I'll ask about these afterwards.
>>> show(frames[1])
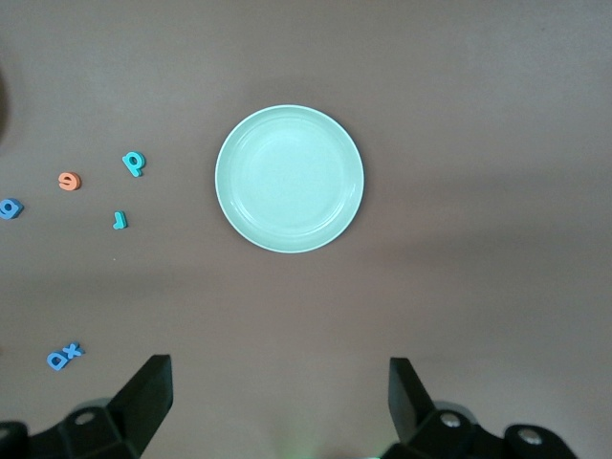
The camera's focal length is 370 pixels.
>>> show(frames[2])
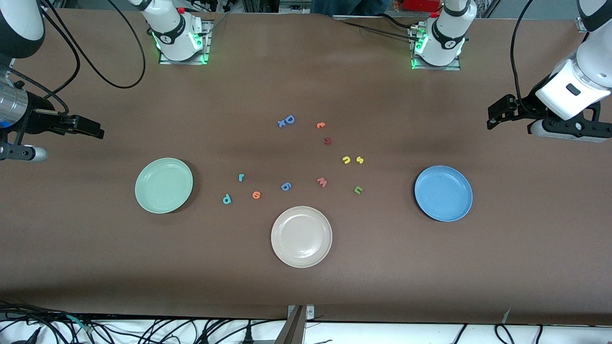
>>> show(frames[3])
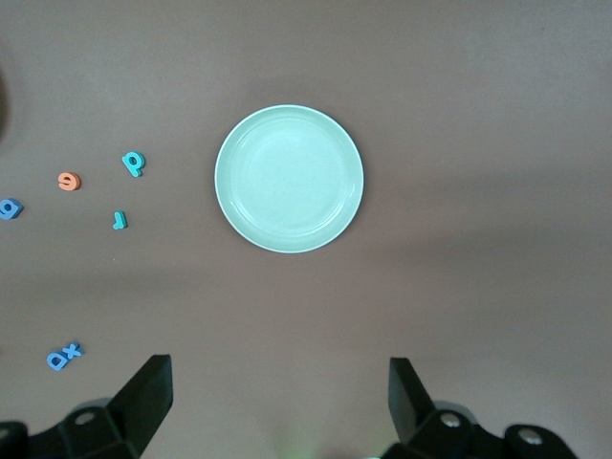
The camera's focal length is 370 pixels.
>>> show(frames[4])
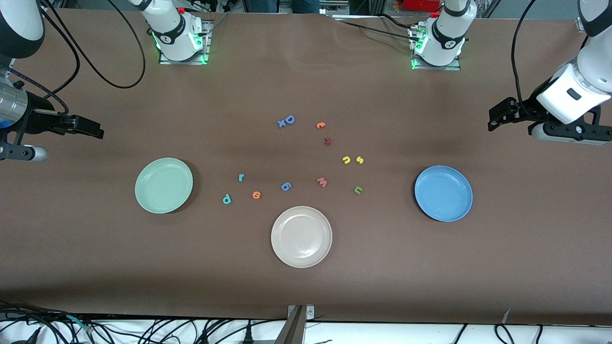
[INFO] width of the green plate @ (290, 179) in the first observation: 199 millimeters
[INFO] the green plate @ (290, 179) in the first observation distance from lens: 513 millimeters
